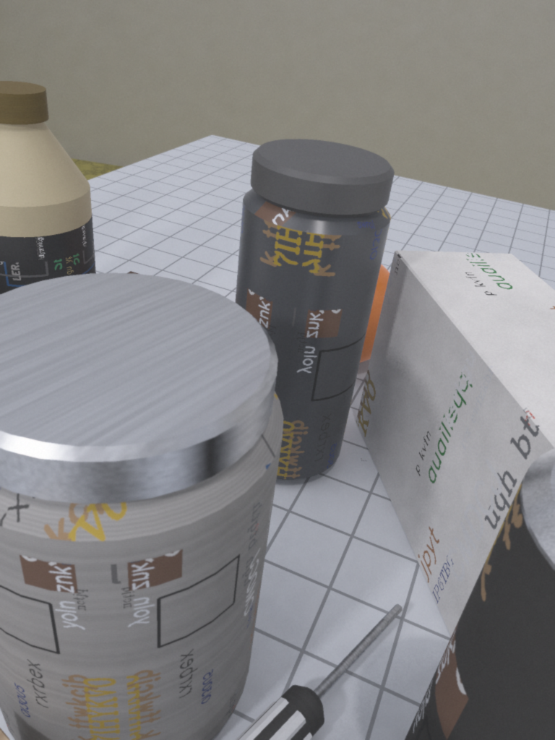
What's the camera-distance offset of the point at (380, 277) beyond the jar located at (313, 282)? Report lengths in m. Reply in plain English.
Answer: The camera's distance to the point at (380, 277) is greater than its distance to the jar located at (313, 282) by 0.126 m.
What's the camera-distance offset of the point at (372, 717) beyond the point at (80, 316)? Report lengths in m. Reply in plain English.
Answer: The camera's distance to the point at (372, 717) is greater than its distance to the point at (80, 316) by 0.058 m.
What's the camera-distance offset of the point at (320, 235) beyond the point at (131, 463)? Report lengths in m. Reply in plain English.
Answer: The camera's distance to the point at (320, 235) is greater than its distance to the point at (131, 463) by 0.109 m.
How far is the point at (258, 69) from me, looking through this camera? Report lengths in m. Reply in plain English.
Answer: Along the camera's viewing axis, the point at (258, 69) is 2.916 m out.
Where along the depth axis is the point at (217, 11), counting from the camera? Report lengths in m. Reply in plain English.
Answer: Looking through the camera, the point at (217, 11) is about 2.815 m away.
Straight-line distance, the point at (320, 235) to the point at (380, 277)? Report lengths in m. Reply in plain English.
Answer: Between the point at (320, 235) and the point at (380, 277), the distance is 0.144 m.
